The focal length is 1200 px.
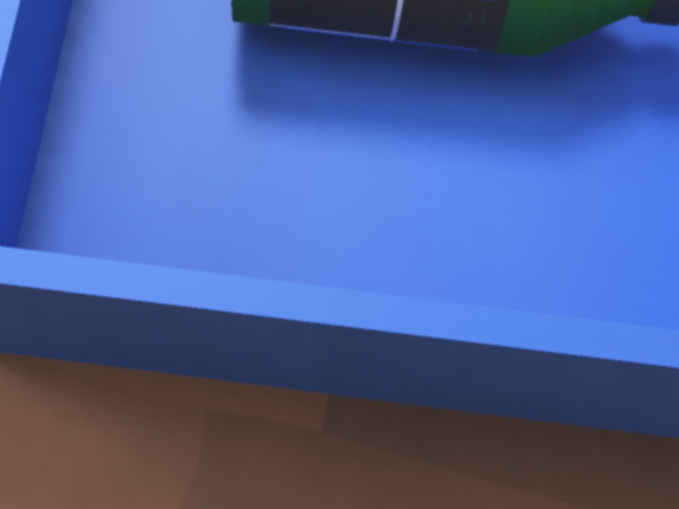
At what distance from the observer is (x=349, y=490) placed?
43.5cm

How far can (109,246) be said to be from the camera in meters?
0.46

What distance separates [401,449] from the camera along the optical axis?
0.44 metres

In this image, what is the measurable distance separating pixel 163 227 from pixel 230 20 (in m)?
0.10

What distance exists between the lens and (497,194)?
0.48 meters

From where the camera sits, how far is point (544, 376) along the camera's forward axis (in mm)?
404

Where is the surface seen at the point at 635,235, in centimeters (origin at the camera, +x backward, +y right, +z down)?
(-48.1, 11.6, -0.7)

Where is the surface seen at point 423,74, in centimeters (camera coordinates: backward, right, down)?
(-50.3, 3.5, -7.5)

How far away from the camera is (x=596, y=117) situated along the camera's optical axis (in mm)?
501

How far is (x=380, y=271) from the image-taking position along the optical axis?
1.530 feet

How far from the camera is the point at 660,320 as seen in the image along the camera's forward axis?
467 millimetres

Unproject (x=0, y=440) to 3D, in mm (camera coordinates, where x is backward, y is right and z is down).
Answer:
(-432, -123, 68)

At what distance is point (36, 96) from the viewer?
461 millimetres
